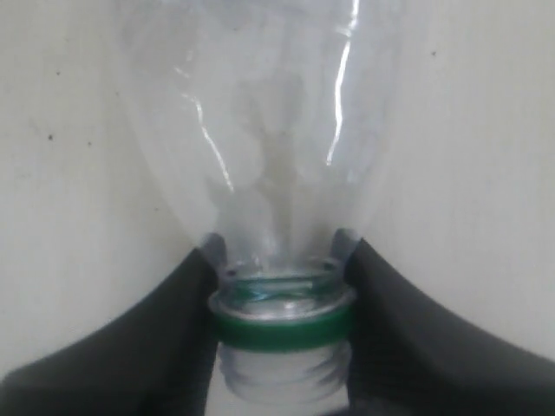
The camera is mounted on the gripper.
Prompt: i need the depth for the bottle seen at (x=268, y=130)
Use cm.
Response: 14

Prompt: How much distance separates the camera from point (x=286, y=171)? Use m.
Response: 0.14

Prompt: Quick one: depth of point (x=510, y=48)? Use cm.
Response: 13

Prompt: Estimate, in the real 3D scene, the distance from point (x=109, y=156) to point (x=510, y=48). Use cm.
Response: 13

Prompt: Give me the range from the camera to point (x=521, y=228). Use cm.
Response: 13

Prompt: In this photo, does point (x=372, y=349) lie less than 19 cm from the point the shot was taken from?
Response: yes

